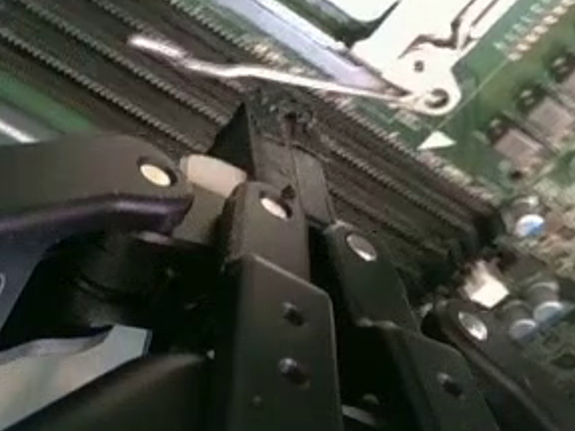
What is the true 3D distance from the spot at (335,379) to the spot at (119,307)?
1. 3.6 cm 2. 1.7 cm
1. 3.6 cm

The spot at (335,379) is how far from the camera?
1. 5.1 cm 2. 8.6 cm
2. 8.6 cm

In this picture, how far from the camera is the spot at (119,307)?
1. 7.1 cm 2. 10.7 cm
2. 10.7 cm

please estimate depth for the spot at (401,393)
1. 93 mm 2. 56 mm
1. 93 mm

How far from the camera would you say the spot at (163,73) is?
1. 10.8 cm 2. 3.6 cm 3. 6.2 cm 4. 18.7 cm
4. 18.7 cm

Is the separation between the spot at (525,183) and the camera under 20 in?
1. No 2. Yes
2. Yes

